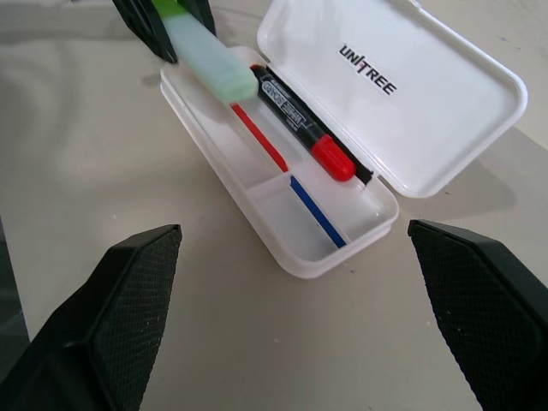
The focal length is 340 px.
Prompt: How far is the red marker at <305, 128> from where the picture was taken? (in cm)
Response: Approximately 25 centimeters

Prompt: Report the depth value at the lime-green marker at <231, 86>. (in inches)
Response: Approximately 8 inches

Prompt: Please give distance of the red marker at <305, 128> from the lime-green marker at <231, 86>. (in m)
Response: Approximately 0.06 meters

